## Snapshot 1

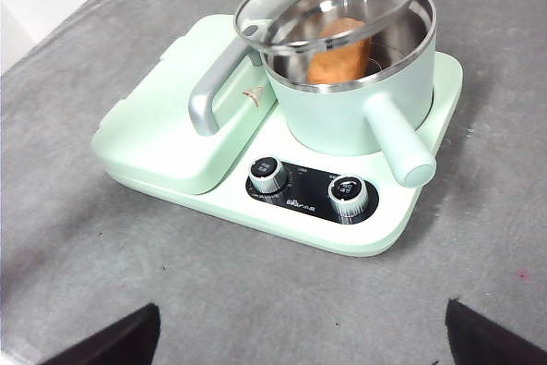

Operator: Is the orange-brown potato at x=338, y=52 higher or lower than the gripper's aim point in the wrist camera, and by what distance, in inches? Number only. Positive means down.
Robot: -2.9
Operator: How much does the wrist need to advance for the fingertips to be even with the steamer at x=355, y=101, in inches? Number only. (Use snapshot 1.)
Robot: 9.8
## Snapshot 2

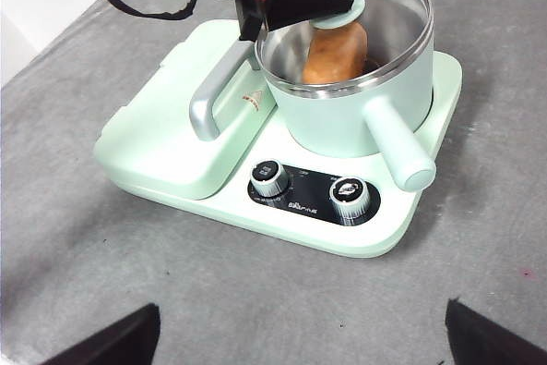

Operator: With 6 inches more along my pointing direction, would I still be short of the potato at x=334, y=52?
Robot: Yes.
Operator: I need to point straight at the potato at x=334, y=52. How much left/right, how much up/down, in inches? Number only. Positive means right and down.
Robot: (+1.1, -2.9)
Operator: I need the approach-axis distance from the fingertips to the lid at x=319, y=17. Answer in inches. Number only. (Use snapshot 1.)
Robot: 12.7
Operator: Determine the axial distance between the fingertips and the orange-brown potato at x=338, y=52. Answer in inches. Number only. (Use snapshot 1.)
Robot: 11.2
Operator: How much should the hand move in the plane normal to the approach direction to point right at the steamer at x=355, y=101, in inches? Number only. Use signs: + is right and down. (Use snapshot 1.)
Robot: (+1.7, -1.4)
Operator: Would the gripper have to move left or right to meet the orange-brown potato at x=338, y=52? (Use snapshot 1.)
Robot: right
